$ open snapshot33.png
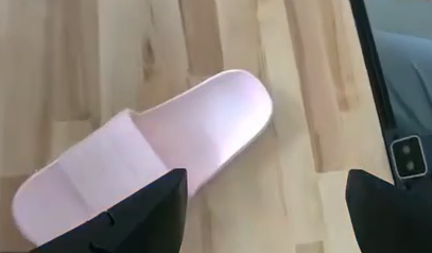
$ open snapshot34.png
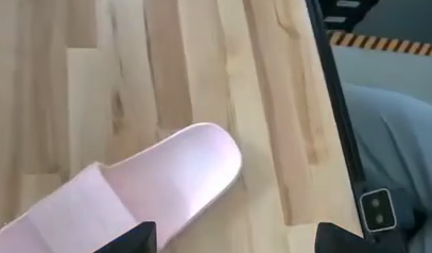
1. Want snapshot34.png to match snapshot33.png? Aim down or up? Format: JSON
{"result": "down"}
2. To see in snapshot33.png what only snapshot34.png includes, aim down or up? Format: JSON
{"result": "up"}
